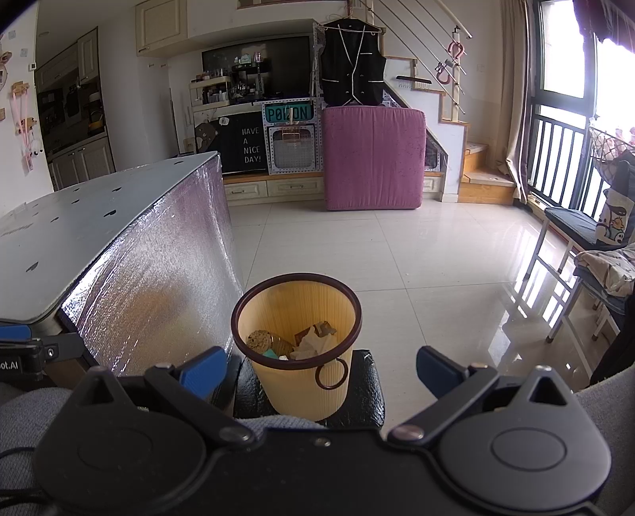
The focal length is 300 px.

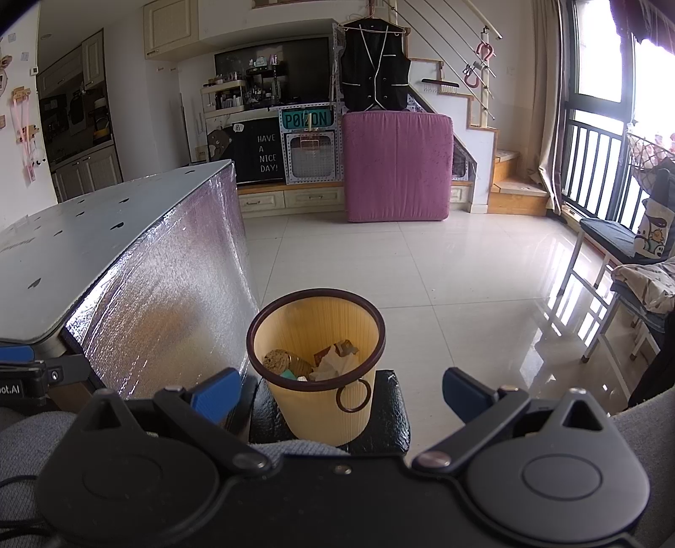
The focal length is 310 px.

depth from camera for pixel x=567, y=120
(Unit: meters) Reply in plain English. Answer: Estimated at 1.92 m.
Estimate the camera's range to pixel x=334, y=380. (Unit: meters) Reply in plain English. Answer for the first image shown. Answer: 0.56 m from the camera.
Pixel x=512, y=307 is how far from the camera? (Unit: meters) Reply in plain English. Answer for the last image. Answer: Estimated at 1.38 m.
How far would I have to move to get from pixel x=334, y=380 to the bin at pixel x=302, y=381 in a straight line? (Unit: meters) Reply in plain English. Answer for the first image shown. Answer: Around 0.08 m, point to point.
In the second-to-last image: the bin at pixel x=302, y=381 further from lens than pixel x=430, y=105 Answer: no
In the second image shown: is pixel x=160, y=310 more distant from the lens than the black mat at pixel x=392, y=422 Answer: no
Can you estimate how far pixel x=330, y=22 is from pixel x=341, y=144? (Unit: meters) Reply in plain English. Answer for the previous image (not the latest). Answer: Close to 0.95 m.
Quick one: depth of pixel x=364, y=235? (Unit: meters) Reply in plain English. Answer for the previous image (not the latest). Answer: About 1.87 m from the camera.
